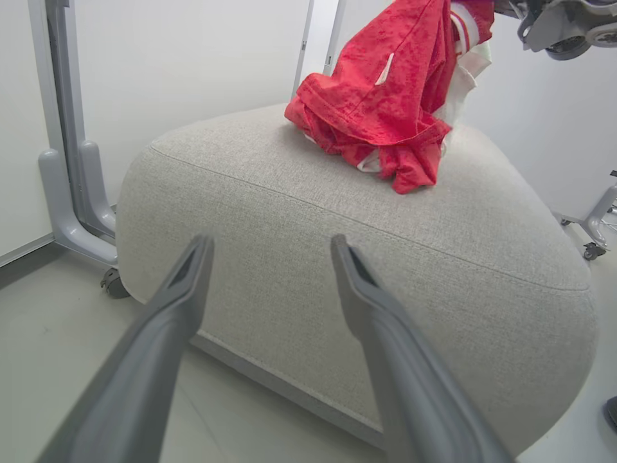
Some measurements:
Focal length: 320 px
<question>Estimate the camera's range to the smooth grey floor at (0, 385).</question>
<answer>39.9 centimetres</answer>
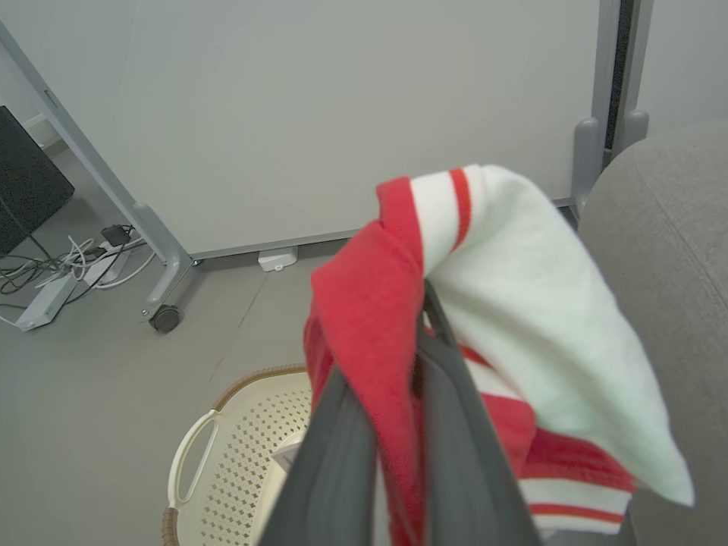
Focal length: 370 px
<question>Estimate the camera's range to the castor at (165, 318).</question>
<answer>89.7 centimetres</answer>
